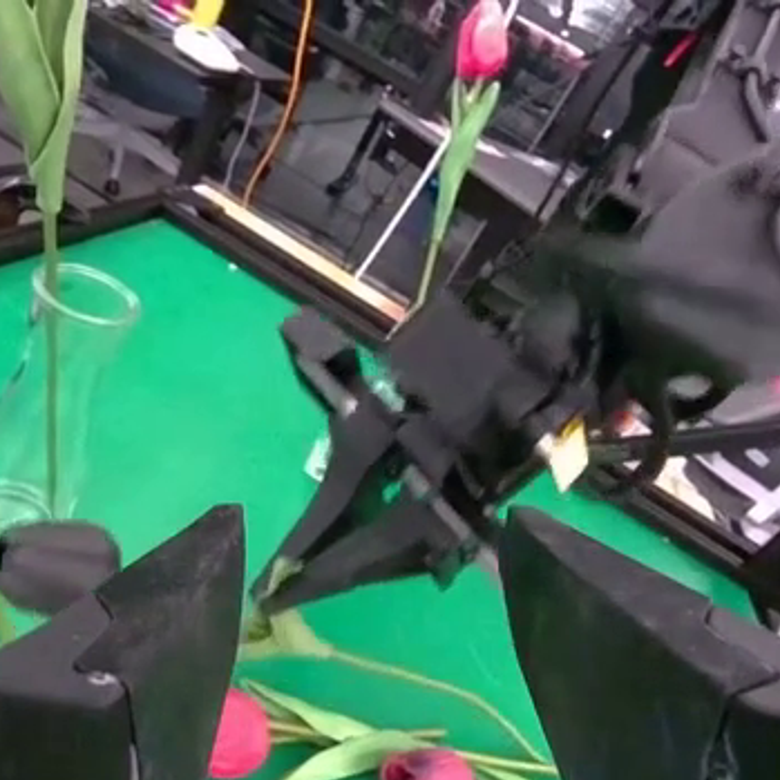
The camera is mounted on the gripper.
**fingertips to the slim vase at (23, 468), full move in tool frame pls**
0.137 m left, 0.087 m down, 0.215 m forward.

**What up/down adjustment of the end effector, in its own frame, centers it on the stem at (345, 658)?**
0.212 m down.

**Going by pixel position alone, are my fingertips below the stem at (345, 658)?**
No.

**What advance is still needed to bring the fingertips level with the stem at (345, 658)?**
0.235 m.

